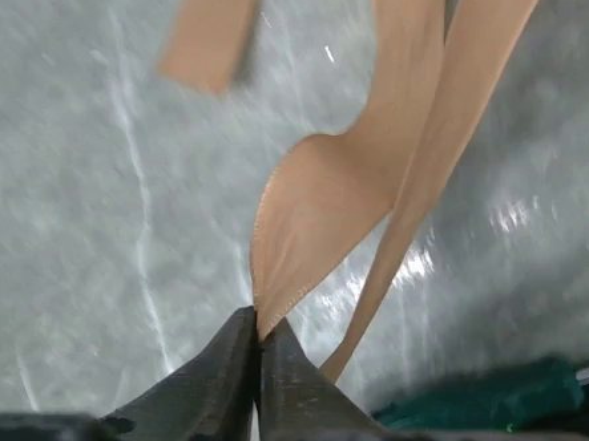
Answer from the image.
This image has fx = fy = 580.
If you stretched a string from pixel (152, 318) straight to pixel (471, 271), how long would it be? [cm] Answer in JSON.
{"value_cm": 13.7}
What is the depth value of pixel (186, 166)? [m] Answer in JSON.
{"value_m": 0.229}
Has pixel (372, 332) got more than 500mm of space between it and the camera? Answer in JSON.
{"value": false}
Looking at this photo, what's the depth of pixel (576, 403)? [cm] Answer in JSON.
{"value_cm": 21.0}
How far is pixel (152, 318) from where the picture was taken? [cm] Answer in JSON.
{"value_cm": 25.2}
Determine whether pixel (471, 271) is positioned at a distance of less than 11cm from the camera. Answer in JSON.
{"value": false}
